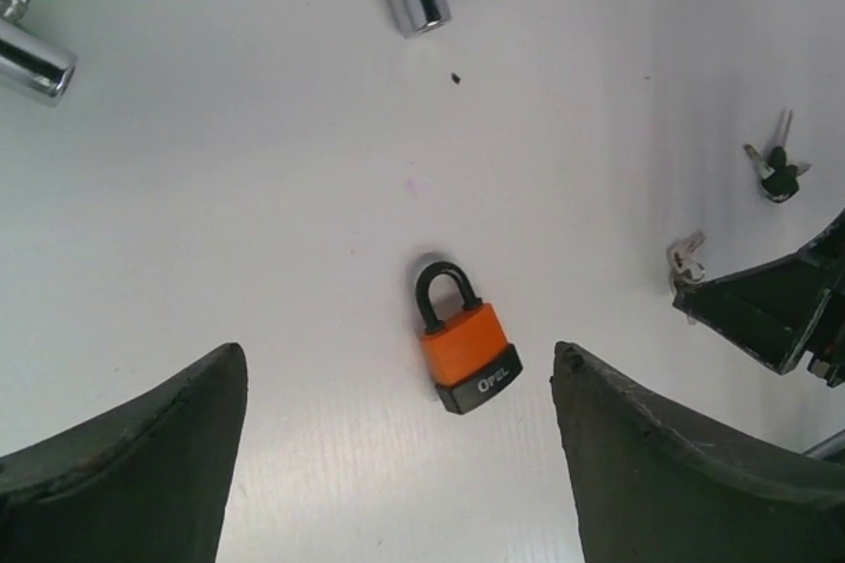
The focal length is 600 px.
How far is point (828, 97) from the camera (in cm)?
48.2
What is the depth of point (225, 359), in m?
0.13
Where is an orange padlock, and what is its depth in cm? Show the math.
Pixel: (471, 355)
Endpoints: (426, 269), (490, 398)
Span in the image = √((490 − 426)² + (398 − 269)²) = 144 px
Real span ≈ 7.2 cm
Distance from the camera = focal length × real span ÷ span in the image = 600 × 7.2 ÷ 144 = 30.0 cm
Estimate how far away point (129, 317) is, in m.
0.24
